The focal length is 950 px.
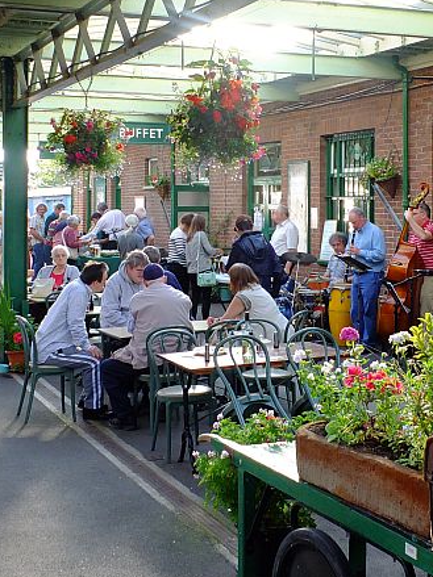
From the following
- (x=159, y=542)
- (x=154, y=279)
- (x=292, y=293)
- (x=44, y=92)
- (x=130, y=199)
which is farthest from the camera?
(x=130, y=199)

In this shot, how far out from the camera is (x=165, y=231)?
72.8 feet

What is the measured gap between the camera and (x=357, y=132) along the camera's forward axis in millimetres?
14469

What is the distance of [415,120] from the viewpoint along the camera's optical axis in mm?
12857

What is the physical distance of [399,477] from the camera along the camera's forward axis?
3.28m

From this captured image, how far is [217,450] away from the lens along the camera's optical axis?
197 inches

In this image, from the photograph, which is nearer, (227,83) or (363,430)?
(363,430)

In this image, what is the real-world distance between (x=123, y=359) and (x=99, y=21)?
5114 millimetres

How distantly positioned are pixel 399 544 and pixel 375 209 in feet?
36.0

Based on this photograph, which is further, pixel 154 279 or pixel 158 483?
pixel 154 279

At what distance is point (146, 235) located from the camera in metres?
16.0

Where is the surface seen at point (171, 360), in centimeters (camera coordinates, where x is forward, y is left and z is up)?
(710, 33, -53)

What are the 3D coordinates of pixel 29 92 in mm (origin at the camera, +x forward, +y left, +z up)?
(11322, 2246, 2357)

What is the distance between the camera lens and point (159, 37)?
7265 millimetres

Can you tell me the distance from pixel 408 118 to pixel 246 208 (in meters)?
6.00

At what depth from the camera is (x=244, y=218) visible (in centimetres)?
1299

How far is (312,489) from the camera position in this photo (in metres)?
3.84

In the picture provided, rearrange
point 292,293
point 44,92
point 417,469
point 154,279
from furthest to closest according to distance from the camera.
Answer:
point 292,293 > point 44,92 > point 154,279 > point 417,469

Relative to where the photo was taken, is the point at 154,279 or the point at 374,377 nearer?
the point at 374,377

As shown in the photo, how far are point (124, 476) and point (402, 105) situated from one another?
320 inches

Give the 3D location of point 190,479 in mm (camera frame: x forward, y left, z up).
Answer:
(6738, 179, -1320)

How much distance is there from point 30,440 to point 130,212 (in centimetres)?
1705

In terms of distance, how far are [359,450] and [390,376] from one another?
1.19ft
